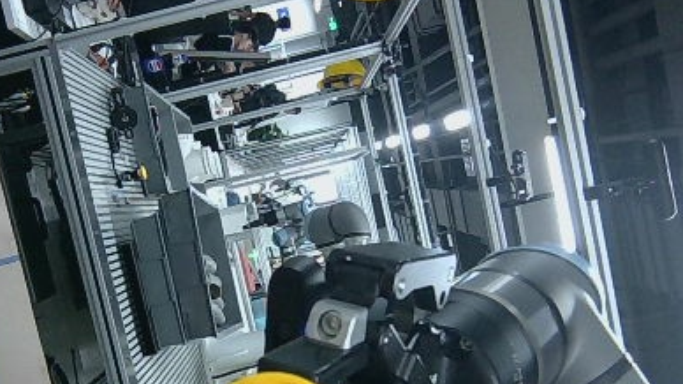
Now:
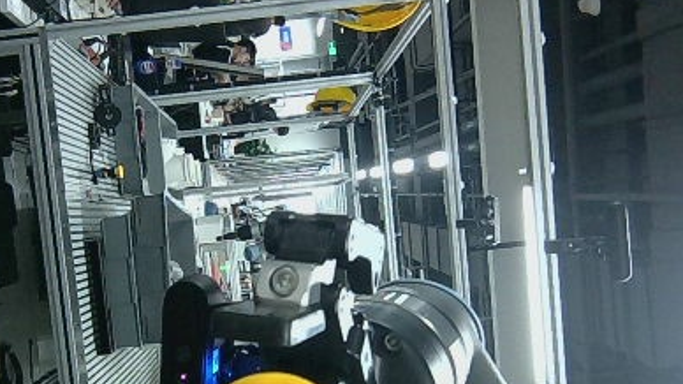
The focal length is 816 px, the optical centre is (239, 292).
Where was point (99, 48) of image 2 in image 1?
[106, 52]
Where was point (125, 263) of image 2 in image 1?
[160, 262]
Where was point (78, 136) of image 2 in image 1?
[98, 142]
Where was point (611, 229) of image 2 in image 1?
[647, 169]
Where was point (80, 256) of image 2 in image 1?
[114, 261]
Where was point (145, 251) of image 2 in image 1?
[178, 248]
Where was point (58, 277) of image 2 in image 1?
[96, 284]
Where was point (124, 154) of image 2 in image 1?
[144, 154]
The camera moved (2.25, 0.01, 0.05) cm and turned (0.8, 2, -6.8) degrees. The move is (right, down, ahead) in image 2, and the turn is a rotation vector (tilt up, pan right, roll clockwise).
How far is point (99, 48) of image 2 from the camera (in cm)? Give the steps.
In image 1: (106, 52)
Lens distortion: small
Without the rotation = (106, 52) rotated by (-0.8, -2, 6.8) degrees = (106, 47)
Parallax in x = 106 - 99 = 7 px, too small to triangulate
Depth: about 257.0 cm
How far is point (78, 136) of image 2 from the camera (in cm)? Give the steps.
In image 1: (98, 142)
Lens distortion: small
Without the rotation = (98, 142) rotated by (-0.8, -2, 6.8) degrees = (87, 135)
Parallax in x = 87 - 78 = 9 px, too small to triangulate
Depth: about 214.4 cm
